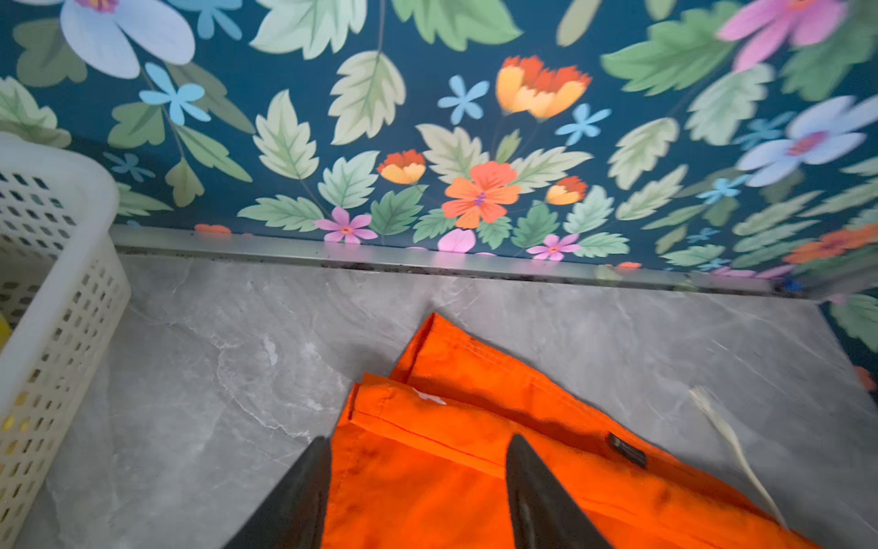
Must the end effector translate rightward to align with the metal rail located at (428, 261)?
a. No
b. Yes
b
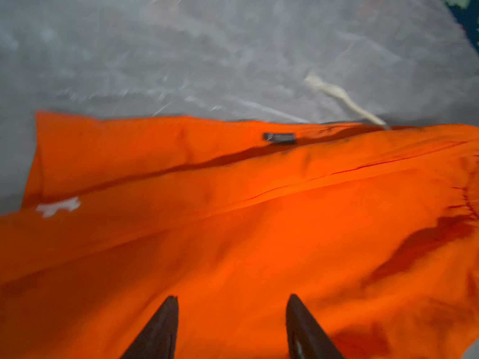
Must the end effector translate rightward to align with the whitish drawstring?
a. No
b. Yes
b
